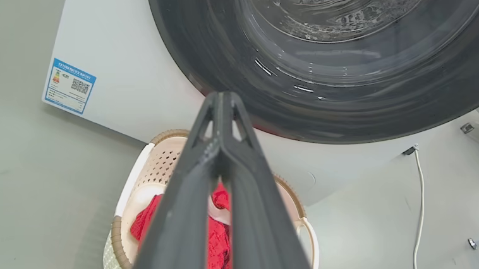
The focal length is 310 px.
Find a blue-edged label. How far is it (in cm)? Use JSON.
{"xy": [69, 88], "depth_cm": 53.4}
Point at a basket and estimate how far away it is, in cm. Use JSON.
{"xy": [119, 243], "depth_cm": 37.2}
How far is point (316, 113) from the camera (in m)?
0.465
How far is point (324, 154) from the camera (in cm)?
57.2
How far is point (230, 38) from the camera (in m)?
0.411
